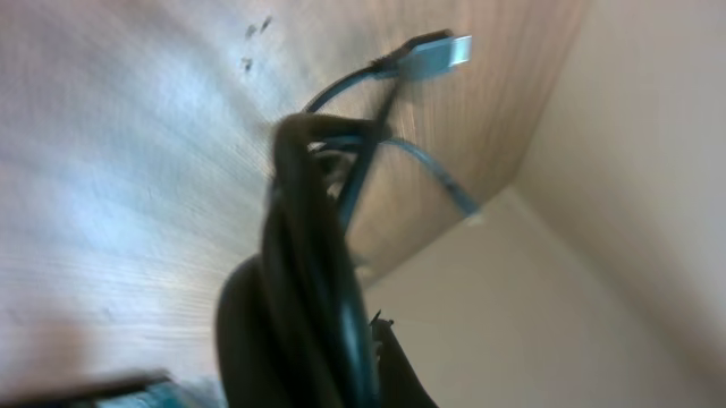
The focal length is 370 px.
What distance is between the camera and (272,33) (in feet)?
0.696

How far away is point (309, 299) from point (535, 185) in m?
0.858

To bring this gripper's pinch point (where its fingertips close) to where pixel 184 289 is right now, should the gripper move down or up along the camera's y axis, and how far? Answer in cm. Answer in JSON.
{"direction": "down", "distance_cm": 5.5}

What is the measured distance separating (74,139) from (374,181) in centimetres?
31.2

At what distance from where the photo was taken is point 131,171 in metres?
0.229

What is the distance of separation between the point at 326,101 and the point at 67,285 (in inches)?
9.42

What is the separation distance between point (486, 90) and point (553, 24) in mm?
95

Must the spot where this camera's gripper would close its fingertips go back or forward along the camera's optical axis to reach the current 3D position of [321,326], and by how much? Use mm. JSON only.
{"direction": "back", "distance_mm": 35}

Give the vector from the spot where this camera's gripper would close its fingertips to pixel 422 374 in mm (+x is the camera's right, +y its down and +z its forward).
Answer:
(138, 363, 763)

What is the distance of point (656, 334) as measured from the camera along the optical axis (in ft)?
2.553

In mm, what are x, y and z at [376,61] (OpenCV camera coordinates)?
(9, -110, 282)

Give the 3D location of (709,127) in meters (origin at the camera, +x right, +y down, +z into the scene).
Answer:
(0.371, -0.084, 0.391)

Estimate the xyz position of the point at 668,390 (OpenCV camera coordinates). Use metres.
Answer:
(0.625, 0.380, 0.746)

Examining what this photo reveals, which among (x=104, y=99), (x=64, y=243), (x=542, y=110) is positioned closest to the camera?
(x=104, y=99)

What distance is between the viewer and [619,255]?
72.5 centimetres

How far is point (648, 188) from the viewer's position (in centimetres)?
53.7

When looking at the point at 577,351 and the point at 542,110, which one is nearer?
the point at 542,110

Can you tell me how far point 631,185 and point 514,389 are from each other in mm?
506

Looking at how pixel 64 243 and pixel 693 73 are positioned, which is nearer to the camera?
pixel 64 243

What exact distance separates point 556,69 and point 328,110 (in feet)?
1.245

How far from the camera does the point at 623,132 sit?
0.501 meters

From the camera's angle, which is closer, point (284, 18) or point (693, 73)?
point (284, 18)

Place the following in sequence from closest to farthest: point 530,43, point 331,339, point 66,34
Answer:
point 331,339 < point 66,34 < point 530,43

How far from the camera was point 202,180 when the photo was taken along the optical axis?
0.273 meters

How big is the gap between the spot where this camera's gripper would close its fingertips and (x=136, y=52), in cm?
17.4

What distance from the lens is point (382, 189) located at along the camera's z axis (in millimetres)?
489

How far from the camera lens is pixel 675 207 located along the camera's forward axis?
0.516 metres
